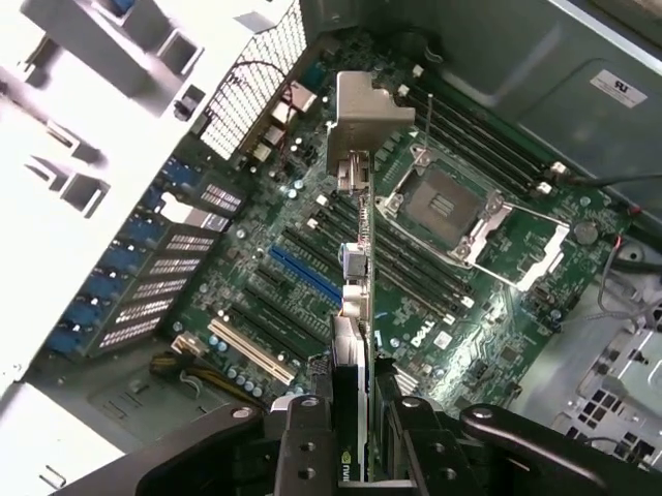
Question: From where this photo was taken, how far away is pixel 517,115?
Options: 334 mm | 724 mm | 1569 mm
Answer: 334 mm

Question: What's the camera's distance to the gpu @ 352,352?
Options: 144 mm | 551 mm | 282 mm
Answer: 144 mm

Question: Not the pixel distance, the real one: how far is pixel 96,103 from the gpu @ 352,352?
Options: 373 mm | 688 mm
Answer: 373 mm

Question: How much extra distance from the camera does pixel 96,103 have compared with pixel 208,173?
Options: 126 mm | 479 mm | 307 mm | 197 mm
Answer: 126 mm

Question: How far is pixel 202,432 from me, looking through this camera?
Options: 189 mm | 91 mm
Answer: 91 mm

